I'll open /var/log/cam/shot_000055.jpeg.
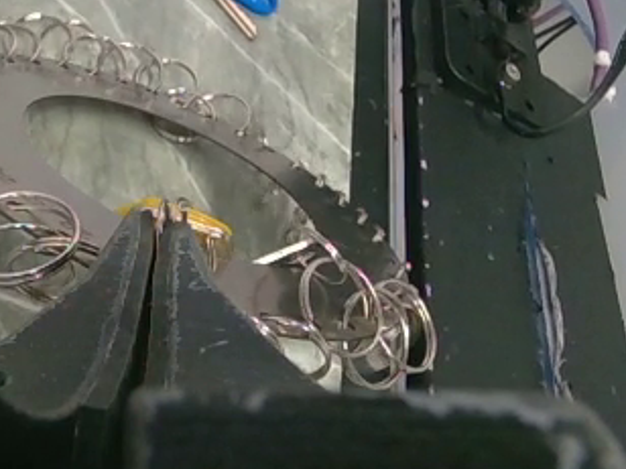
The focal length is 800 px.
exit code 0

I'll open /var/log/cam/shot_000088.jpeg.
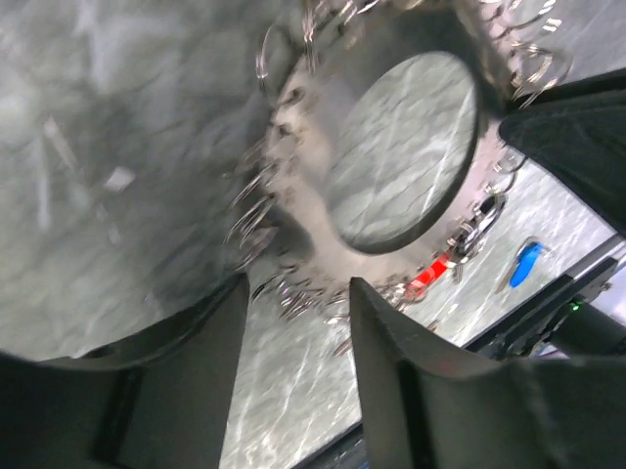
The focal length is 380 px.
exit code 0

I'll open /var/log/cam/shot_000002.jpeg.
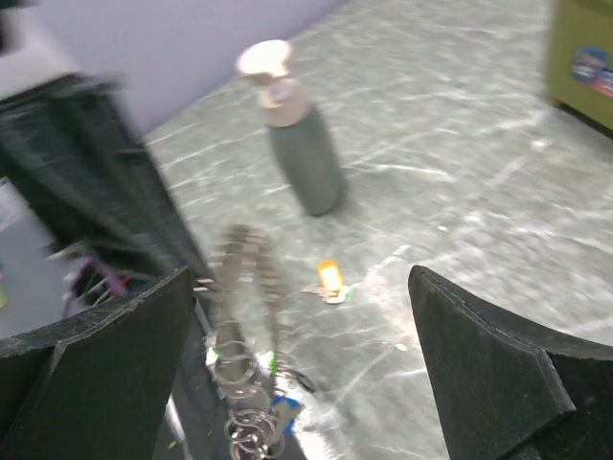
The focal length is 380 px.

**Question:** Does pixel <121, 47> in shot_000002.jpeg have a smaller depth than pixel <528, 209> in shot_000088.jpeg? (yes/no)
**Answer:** no

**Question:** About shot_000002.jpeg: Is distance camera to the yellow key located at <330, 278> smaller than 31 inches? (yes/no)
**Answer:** yes

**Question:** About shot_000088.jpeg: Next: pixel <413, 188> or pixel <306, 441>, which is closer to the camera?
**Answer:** pixel <413, 188>

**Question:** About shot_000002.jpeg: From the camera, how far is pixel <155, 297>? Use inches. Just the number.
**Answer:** 4.5

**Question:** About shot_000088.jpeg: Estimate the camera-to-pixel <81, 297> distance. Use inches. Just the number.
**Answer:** 4.7

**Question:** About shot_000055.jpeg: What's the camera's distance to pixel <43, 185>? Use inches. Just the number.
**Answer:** 8.2

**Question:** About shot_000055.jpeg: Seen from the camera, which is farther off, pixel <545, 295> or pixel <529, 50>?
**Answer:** pixel <529, 50>

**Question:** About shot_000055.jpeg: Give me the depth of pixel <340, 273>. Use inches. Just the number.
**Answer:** 10.5

